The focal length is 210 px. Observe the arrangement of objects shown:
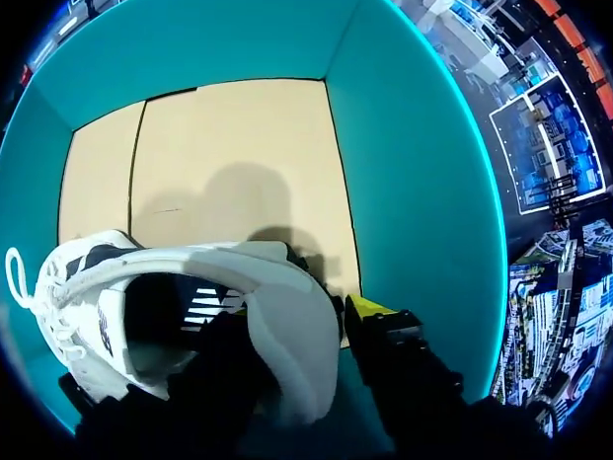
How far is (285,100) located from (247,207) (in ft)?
0.391

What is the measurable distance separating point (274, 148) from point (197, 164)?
0.237 feet

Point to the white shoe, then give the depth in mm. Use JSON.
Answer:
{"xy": [192, 290], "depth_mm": 108}

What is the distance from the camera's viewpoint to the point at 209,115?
16.8 centimetres

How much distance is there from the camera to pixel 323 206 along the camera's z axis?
18.4 centimetres

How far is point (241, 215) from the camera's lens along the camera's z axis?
168 millimetres

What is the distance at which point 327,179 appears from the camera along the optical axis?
187 mm

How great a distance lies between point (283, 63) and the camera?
16.4 centimetres

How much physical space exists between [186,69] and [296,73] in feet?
0.392

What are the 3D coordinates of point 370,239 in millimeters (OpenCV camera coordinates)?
(50, 8, 160)

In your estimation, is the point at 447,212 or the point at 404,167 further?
the point at 404,167

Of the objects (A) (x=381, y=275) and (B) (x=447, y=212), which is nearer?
(B) (x=447, y=212)

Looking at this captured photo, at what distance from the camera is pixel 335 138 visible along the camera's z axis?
0.193 metres

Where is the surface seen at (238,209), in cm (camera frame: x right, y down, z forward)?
(-5.7, -1.7, 16.8)

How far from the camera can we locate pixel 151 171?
15.2cm

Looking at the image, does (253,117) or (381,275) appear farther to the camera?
(253,117)

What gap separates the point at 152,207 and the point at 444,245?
0.217 meters

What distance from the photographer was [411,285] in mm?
115
